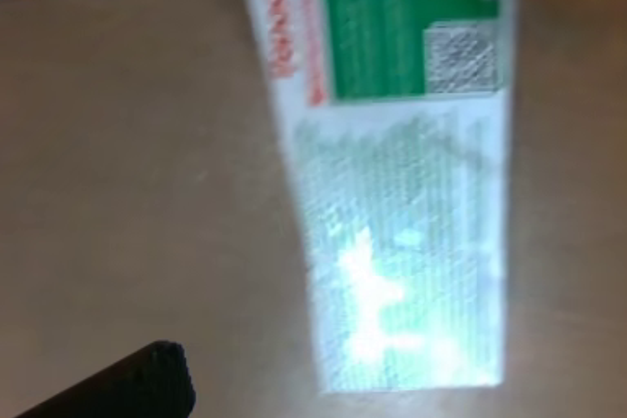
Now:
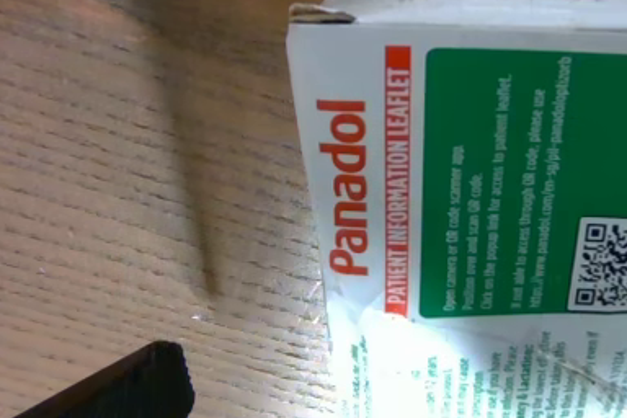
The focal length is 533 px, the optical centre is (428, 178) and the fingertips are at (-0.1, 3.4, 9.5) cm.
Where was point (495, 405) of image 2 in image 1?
[389, 173]
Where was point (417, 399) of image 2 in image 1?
[336, 169]
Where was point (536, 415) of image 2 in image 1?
[419, 181]
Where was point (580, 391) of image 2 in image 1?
[445, 160]
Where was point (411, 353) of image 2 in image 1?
[329, 134]
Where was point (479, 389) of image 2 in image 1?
[376, 160]
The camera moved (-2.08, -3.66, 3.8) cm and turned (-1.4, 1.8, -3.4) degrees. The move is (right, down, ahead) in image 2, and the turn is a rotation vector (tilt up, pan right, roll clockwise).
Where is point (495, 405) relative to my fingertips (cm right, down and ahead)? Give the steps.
Same point in image 1: (389, 173)
Lens distortion: small
With the camera's turn undone = (389, 173) rotated by (1.4, -1.8, 3.4) degrees = (373, 157)
Shift in y = 157 - 405 = -248 px
Pixels from centre = 157 - 178 = -21 px
Depth = (focal length * move down - pixels from centre * move ahead) / shift = (533 * (-3.66) - (-21) * 3.8) / (-248) = (-1950.78 - (-79.8)) / (-248) = -1870.98 / (-248) = 7.5 cm
Right of the camera = (x - centre x) * depth / focal length = (495 - 428) * 7.5 / 533 = 0.9 cm
Down from the camera = (y - centre y) * depth / focal length = (405 - 178) * 7.5 / 533 = 3.2 cm
Offset = (right, down, depth) - fingertips = (0.9, 3.2, 7.5) - (-0.1, 3.4, 9.5) = (1.0, -0.2, -2.0) cm
Between the fingers? maybe
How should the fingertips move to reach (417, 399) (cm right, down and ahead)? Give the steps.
Same point in image 1: (336, 169)
Lens distortion: small
With the camera's turn undone = (336, 169) rotated by (1.4, -1.8, 3.4) degrees = (320, 150)
Shift in y = 150 - 399 = -249 px
Pixels from centre = 150 - 178 = -28 px
Depth = (focal length * move down - pixels from centre * move ahead) / shift = (533 * (-3.66) - (-28) * 3.8) / (-249) = (-1950.78 - (-106.4)) / (-249) = -1844.38 / (-249) = 7.4 cm
Right of the camera = (x - centre x) * depth / focal length = (417 - 428) * 7.4 / 533 = -0.2 cm
Down from the camera = (y - centre y) * depth / focal length = (399 - 178) * 7.4 / 533 = 3.1 cm
Offset = (right, down, depth) - fingertips = (-0.2, 3.1, 7.4) - (-0.1, 3.4, 9.5) = (-0.1, -0.3, -2.1) cm
Between the fingers? maybe
